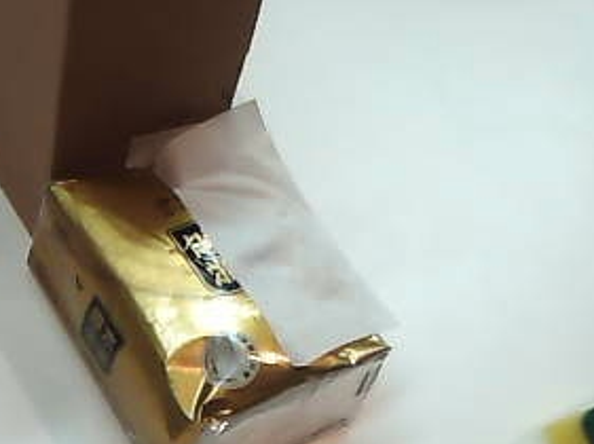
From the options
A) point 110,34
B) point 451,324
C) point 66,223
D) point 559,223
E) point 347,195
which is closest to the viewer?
point 110,34

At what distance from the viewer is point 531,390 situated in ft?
1.614

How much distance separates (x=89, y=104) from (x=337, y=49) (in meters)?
0.289

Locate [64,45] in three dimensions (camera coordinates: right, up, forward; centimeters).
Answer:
(-8.9, 6.8, 37.1)

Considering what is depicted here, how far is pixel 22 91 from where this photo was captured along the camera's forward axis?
1.372 feet

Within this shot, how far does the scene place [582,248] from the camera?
58.6cm

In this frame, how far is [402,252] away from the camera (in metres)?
0.535

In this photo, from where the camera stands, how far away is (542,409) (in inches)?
19.07

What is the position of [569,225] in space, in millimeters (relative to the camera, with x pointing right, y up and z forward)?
(172, -2, 599)

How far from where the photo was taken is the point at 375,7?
0.711 meters

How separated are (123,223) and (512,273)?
0.248 meters

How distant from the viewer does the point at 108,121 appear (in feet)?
1.359

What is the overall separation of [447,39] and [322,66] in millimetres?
124

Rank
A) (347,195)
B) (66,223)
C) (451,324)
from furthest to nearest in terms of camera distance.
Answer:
(347,195) → (451,324) → (66,223)

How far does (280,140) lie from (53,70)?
0.674 feet

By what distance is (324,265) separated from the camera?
432mm

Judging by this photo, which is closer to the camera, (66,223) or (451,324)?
(66,223)

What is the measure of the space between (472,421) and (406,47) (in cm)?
31.4

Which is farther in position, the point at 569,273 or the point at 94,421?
the point at 569,273

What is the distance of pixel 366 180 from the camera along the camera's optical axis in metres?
0.569

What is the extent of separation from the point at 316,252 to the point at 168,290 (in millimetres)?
80

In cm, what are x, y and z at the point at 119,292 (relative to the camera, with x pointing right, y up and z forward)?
(-7.1, -2.9, 38.7)

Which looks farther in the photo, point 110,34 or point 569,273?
point 569,273
